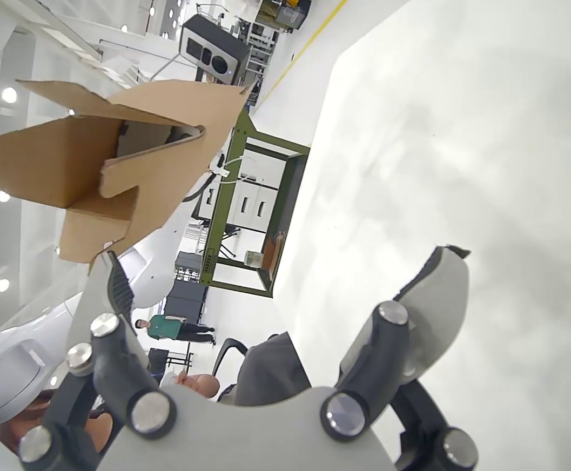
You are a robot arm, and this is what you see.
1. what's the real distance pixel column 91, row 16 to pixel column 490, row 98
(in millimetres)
The distance is about 6504 millimetres.
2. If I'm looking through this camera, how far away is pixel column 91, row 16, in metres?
3.966 metres, roughly.
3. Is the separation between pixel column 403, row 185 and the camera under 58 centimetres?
Yep.
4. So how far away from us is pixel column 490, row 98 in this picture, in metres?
Roughly 0.226 metres.
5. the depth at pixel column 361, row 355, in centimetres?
Estimated at 7.1 centimetres.
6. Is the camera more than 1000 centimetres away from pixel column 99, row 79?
Nope.
